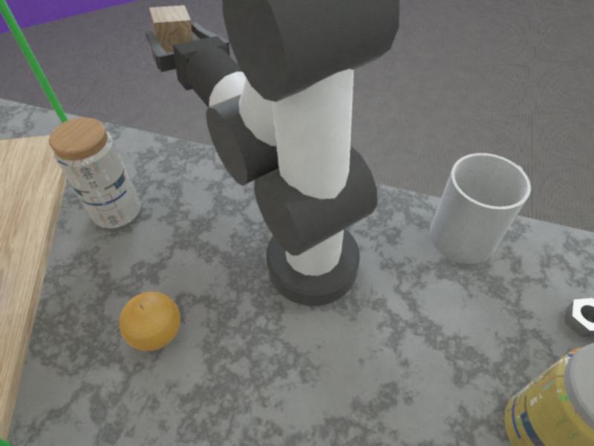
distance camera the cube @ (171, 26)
It's 60.3 cm away.
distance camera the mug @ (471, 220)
It's 51.6 cm away.
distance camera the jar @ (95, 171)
It's 53.3 cm away.
